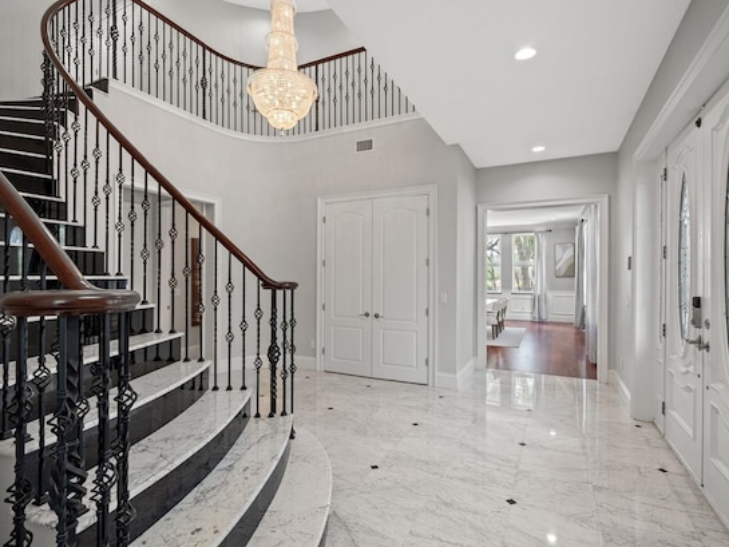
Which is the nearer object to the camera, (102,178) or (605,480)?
(605,480)

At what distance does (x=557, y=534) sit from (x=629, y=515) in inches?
20.5

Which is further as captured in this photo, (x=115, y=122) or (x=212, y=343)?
(x=212, y=343)

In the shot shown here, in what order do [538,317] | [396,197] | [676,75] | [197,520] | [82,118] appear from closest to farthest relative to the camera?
[197,520], [676,75], [82,118], [396,197], [538,317]

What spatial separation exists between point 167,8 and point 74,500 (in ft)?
24.2

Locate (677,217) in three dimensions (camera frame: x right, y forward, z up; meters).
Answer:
(2.44, 3.26, 0.44)

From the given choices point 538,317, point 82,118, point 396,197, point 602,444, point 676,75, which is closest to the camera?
point 676,75

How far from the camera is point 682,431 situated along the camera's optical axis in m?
3.03

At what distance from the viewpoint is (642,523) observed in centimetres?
233

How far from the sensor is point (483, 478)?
111 inches

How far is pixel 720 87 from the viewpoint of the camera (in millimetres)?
2431

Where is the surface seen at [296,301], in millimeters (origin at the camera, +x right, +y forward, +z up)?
(-994, 5936, -409)

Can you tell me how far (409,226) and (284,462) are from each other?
3.33 metres

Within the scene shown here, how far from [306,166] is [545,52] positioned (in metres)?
3.63

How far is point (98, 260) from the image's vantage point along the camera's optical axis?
9.81ft

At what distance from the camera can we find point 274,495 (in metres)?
2.24

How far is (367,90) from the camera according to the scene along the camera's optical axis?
6019 millimetres

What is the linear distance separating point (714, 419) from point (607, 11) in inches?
97.4

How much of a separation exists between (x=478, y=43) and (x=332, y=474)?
3021 mm

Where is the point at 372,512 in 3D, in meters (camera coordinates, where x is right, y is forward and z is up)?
(0.04, 2.40, -1.40)

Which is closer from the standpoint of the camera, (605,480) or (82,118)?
(605,480)

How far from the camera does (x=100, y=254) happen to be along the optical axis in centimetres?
300

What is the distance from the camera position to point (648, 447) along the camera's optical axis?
332 centimetres
